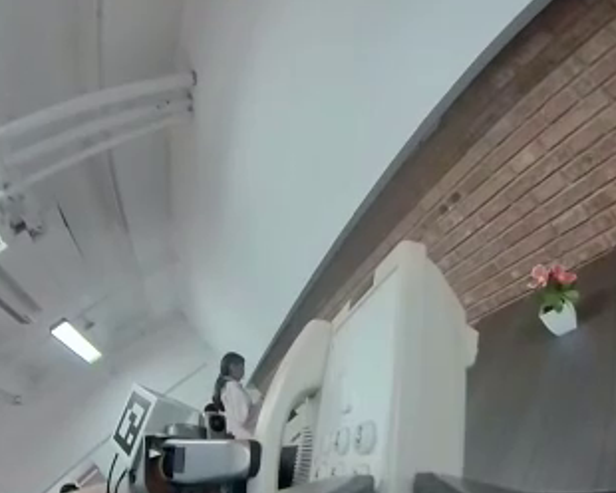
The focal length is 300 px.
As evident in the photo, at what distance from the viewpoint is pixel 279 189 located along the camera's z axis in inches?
62.05

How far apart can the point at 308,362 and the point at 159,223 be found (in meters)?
3.40

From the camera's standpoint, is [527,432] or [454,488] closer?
[454,488]

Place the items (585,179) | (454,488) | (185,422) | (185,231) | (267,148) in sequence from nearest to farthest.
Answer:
(454,488), (185,422), (585,179), (267,148), (185,231)

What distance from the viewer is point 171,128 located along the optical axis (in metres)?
2.35

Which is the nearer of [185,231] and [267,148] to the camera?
[267,148]

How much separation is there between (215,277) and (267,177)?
1.56 meters

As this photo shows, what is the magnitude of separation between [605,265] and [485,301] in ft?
1.66

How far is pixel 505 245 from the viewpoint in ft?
2.99

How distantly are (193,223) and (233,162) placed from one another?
1.10 meters

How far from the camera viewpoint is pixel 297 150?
136.7 centimetres

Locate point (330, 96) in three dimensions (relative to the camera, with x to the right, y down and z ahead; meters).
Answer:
(0.064, -0.555, 1.122)

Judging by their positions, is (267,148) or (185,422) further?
(267,148)

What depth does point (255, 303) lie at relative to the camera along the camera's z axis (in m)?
2.45

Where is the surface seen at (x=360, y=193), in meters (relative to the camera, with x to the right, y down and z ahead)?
(0.197, -0.208, 1.182)

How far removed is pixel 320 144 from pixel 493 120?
0.65 m

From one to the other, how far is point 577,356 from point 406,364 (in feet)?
1.75

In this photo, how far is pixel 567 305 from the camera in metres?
0.46

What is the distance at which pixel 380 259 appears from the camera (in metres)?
1.42

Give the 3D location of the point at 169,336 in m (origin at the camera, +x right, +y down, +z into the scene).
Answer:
(-2.217, 1.301, 4.600)

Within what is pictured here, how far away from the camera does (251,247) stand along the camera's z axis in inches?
81.40

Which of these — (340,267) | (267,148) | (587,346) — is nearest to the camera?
(587,346)

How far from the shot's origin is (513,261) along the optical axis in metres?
0.90
